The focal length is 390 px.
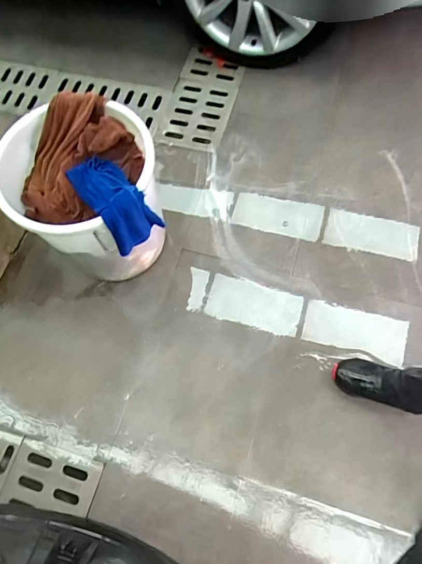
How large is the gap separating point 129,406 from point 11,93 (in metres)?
1.405

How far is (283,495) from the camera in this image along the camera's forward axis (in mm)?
1057

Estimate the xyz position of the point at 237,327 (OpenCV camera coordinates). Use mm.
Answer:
(85, 149, 1260)

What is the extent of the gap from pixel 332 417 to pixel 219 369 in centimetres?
35.5

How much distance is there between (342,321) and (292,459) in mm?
431

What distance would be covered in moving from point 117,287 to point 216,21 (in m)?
1.054

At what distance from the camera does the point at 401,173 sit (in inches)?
58.25

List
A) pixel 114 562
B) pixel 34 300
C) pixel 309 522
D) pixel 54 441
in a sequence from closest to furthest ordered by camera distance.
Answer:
1. pixel 114 562
2. pixel 309 522
3. pixel 54 441
4. pixel 34 300

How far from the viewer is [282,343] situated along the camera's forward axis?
1218 millimetres

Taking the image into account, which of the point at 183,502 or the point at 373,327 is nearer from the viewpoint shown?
the point at 183,502

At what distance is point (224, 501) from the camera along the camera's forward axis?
1.059 metres

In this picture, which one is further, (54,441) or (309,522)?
(54,441)

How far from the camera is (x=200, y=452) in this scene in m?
1.088

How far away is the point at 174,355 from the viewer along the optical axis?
121.6cm

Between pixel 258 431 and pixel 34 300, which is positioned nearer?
pixel 258 431

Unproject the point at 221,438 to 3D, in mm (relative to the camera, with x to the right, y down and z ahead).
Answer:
(30, 438, 1091)

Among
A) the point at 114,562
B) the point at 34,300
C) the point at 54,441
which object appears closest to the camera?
the point at 114,562

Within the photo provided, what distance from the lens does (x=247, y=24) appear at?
1473mm

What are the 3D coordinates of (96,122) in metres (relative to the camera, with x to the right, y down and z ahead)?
(-0.308, -0.430, 1.050)

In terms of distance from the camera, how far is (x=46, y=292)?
1.284 m

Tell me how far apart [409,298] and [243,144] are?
83.8 cm

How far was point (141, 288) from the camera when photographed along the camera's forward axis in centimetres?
130.3

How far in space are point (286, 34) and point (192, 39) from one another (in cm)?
36.1
